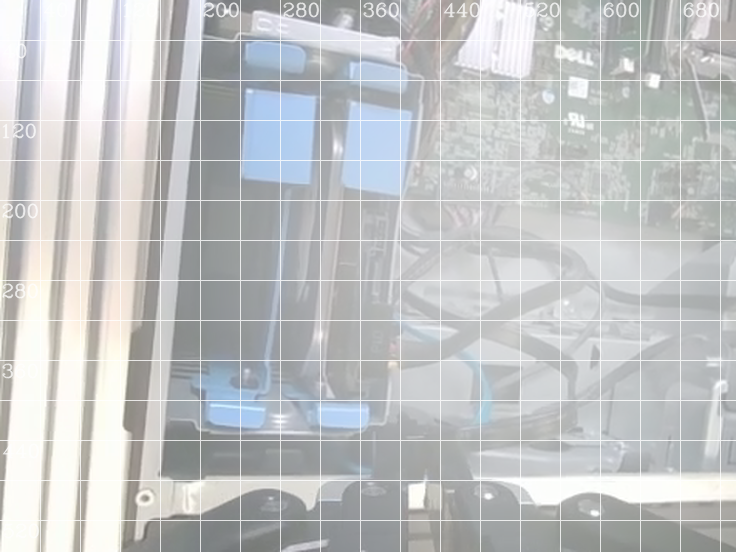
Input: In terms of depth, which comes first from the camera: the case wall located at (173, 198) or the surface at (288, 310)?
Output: The case wall located at (173, 198)
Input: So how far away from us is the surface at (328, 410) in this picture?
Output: 18.4cm
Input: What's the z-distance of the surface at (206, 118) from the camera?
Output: 29.1cm
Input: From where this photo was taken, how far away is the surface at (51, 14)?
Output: 30.0cm
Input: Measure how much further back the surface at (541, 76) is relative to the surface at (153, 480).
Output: 18.0cm
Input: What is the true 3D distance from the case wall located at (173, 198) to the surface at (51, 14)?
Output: 20.7cm
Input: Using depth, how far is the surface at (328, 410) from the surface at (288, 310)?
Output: 5.0cm
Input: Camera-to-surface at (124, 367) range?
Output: 32.1cm
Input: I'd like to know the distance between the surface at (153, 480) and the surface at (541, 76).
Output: 29.1cm
